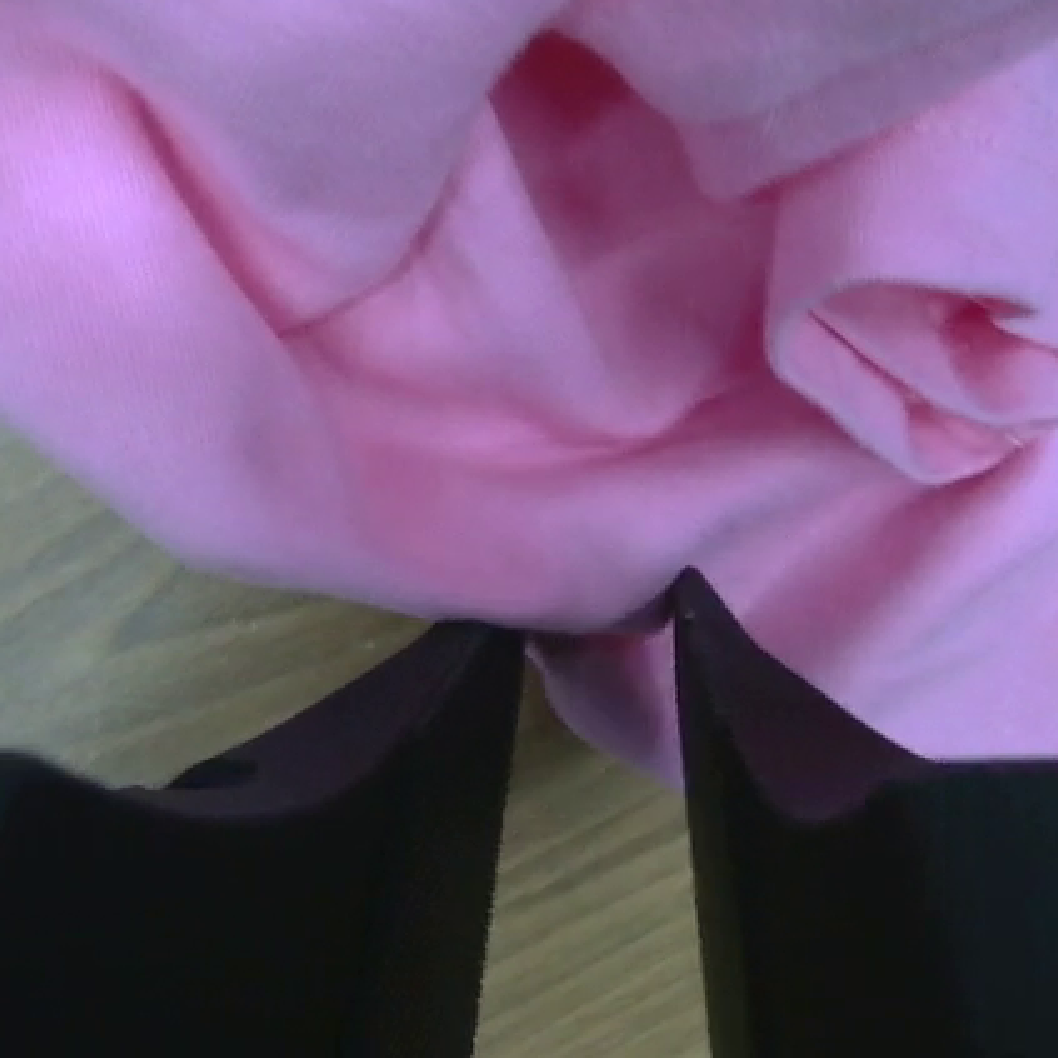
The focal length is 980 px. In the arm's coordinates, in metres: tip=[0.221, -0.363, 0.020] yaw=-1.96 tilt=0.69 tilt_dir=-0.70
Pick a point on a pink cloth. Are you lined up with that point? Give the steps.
Pink cloth: at (906, 246)
Where the gripper would land if lowered vertically: (589, 593)
Offset right in the picture ≈ 0.032 m
Offset up in the picture ≈ 0.052 m
Picture right, in the arm's axes = (cos(yaw), sin(yaw)) = (cos(-1.96), sin(-1.96)) = (-0.379, -0.925)
Picture up, in the arm's axes = (-sin(yaw), cos(yaw)) = (0.925, -0.379)
Move = offset right * picture right + offset up * picture up = 0.032 * (-0.379, -0.925) + 0.052 * (0.925, -0.379) = (0.036, -0.049) m
Target = tip + move = (0.221, -0.363) + (0.036, -0.049) = (0.257, -0.412) m
Length of the move = sqrt(0.036^2 + (-0.049)^2) = 0.061 m
Lined up (within 0.02 m)? 0.061 >= 0.02, so no
